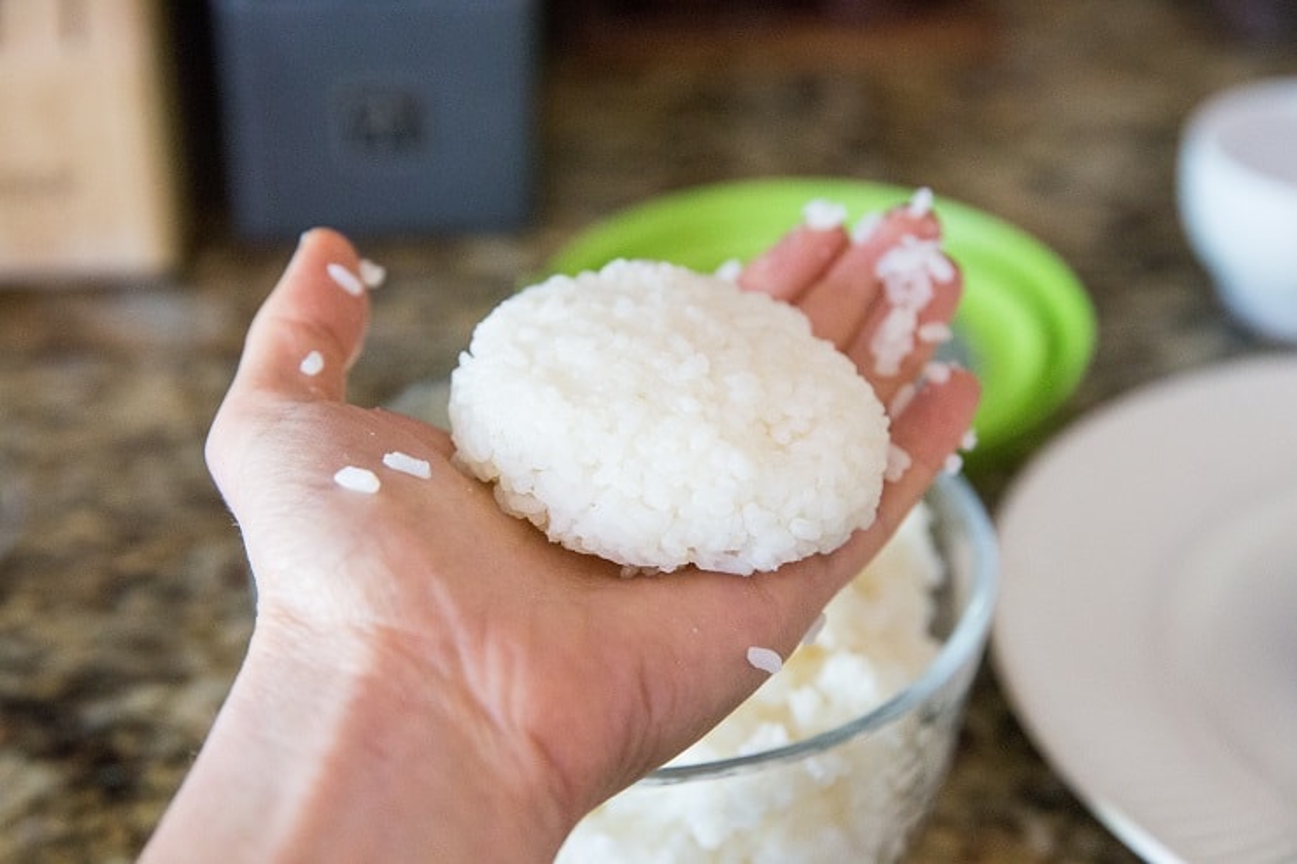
object length the green silicone lid: 15.7 cm
range to the green silicone lid: 65.1 cm
the rice patty real-world length: 8.8 cm
